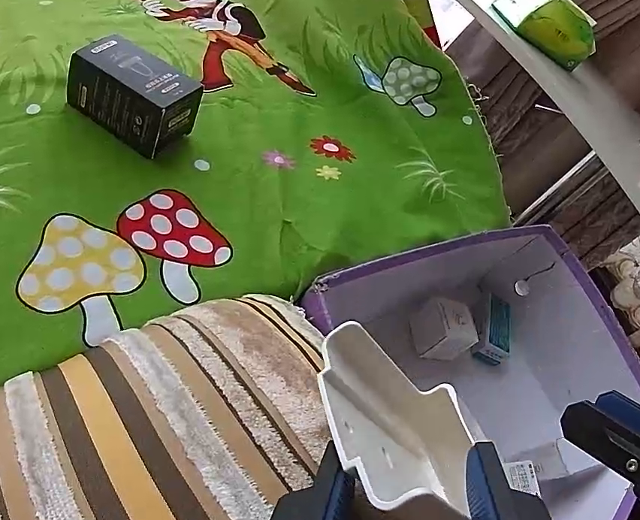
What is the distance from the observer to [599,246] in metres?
1.29

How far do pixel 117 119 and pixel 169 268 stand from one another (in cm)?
10.4

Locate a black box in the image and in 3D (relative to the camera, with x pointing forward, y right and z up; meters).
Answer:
[133, 95], at (0.237, -0.107, 0.095)

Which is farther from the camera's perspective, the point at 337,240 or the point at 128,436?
the point at 337,240

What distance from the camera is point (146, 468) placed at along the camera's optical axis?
104 millimetres

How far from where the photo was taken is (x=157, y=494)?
0.10 meters

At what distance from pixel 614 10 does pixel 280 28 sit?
2.833 ft

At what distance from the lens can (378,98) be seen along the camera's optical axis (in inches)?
14.89

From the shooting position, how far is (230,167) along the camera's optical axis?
0.939ft

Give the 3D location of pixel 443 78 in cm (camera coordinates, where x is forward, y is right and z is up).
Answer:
(41.3, 11.1, 17.8)

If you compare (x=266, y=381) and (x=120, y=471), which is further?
(x=266, y=381)

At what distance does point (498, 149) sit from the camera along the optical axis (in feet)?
3.99

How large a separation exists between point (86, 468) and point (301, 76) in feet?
1.21

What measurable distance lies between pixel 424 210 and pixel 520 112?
36.48 inches

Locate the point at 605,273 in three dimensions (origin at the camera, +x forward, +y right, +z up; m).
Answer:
(1.496, 1.054, -0.020)

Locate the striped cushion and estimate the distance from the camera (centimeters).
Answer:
(114,451), 10.5 centimeters

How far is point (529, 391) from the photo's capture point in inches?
17.36

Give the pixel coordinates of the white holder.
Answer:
(392, 421)

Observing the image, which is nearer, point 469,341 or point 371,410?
point 371,410

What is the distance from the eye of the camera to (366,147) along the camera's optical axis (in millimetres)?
364

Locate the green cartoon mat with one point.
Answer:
(1, 173)
